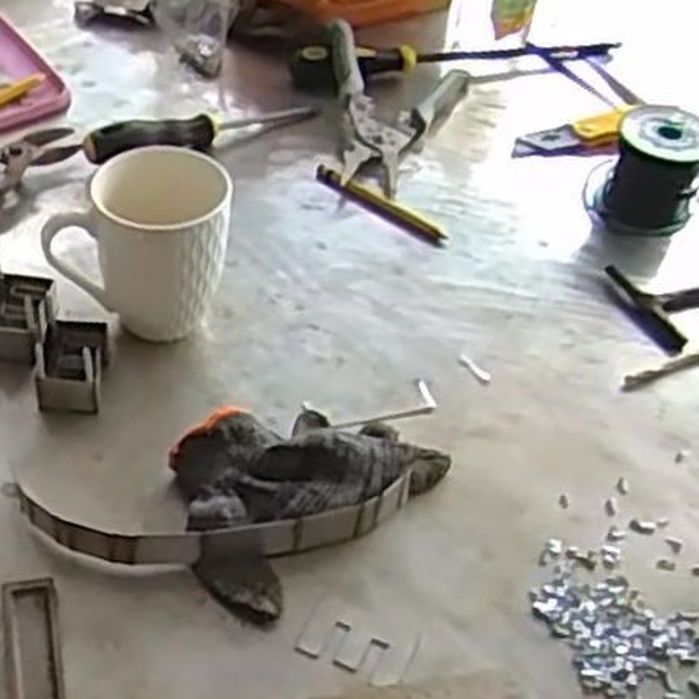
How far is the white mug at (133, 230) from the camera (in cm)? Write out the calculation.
Endpoints: (152, 146), (152, 343)
Actual size ≈ 12.6 cm
Size in pixels = 343 − 146 = 197 px
Focal length ≈ 1060 px
Distance = focal length × actual size / size in pixels = 1060 × 12.6 / 197 = 67.8 cm
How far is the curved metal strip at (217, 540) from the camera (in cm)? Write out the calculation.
Endpoints: (21, 513), (405, 506)
Actual size ≈ 21.1 cm
Size in pixels = √((405 − 21)² + (513 − 506)²) = 384 px
Distance = focal length × actual size / size in pixels = 1060 × 21.1 / 384 = 58.2 cm
